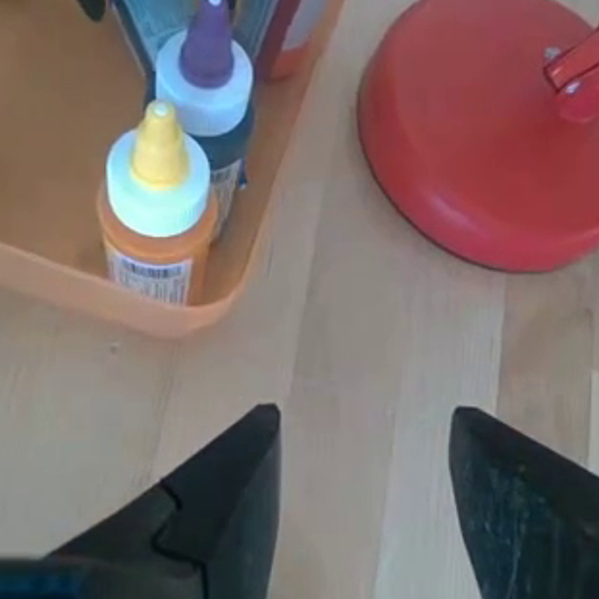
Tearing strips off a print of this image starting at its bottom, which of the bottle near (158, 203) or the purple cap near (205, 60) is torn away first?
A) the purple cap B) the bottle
B)
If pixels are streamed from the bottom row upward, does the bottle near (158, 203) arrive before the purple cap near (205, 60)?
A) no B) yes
B)
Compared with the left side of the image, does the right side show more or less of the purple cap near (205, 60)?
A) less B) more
A)
